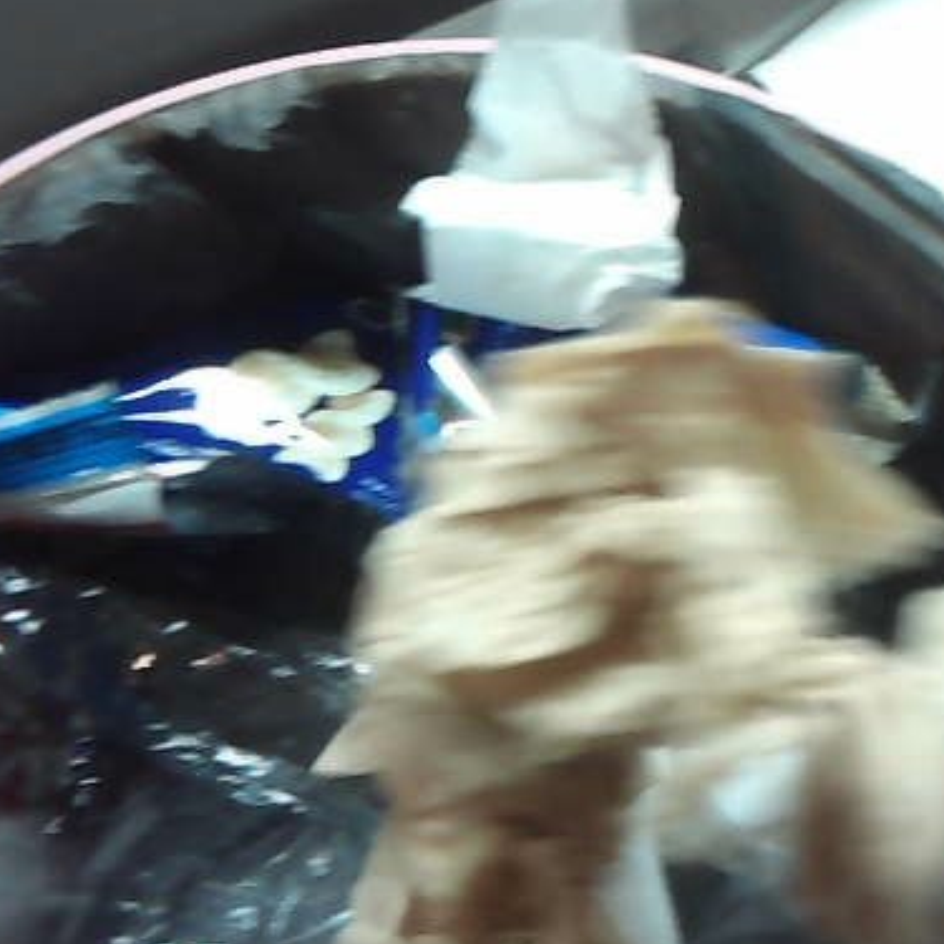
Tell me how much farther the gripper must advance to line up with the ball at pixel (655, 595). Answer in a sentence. Projected onto the approach axis, the distance from the fingertips to the ball at pixel (655, 595) comes to 4 centimetres.
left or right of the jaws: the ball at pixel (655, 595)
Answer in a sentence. In the photo, the ball at pixel (655, 595) is found to the right of the gripper.
